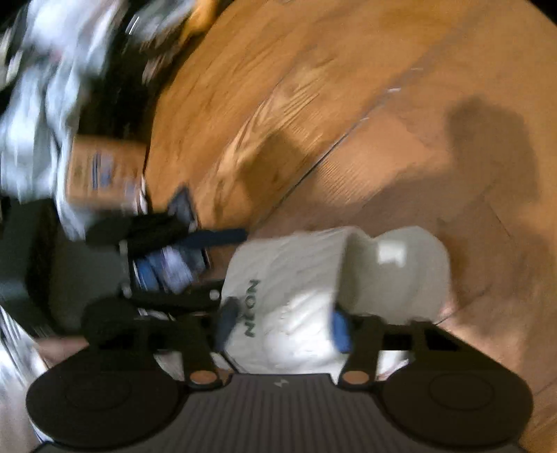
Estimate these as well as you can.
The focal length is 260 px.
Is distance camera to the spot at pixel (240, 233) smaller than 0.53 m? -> Yes.
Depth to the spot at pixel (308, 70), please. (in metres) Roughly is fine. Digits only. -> 0.22
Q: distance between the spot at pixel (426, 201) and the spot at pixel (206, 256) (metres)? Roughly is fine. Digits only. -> 0.24
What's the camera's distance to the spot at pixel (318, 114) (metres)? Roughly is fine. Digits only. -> 0.21
